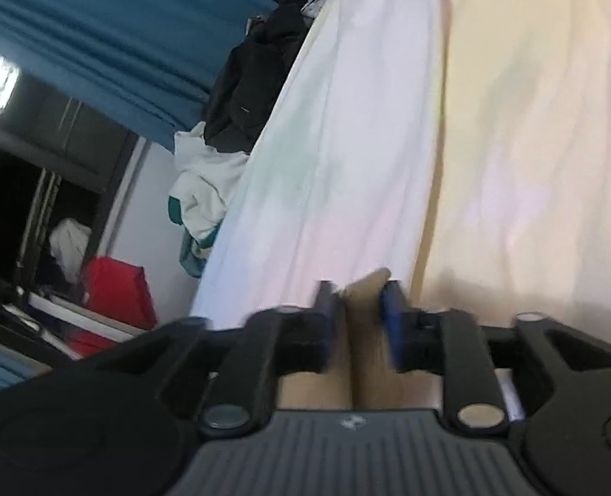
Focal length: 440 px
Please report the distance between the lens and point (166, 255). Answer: 1.55 metres
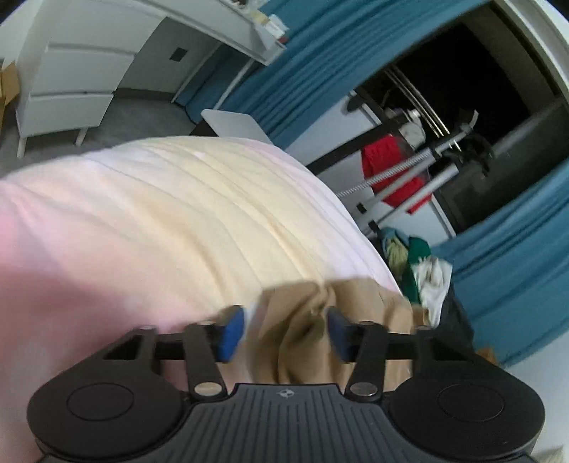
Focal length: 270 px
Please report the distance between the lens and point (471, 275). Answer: 1.34 metres
